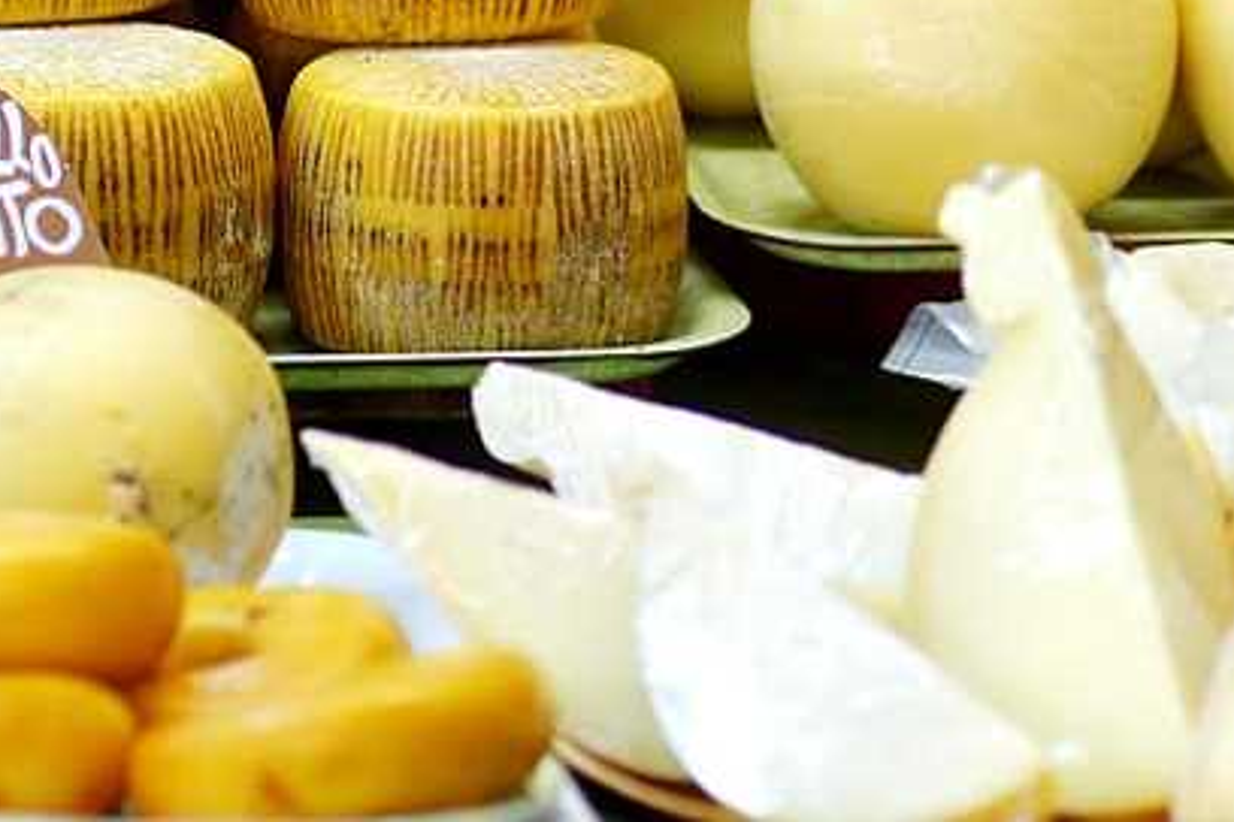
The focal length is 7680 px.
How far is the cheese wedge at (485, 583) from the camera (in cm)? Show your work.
Endpoints: (347, 436), (670, 775)
Physical size ≈ 13.2 cm
Size in pixels = √((670 - 347)² + (775 - 436)²) = 468 px
Depth = focal length · physical size / size in pixels = 7680 · 13.2 / 468 = 216.6 cm
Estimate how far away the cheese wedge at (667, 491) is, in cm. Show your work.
Endpoints: (474, 424), (910, 544)
Physical size ≈ 13.0 cm
Size in pixels = √((910 - 474)² + (544 - 424)²) = 452 px
Depth = focal length · physical size / size in pixels = 7680 · 13.0 / 452 = 220.9 cm
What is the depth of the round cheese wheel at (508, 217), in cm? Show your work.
Endpoints: (278, 197), (688, 197)
Physical size ≈ 12.9 cm
Size in pixels = 688 - 278 = 410 px
Depth = focal length · physical size / size in pixels = 7680 · 12.9 / 410 = 241.6 cm
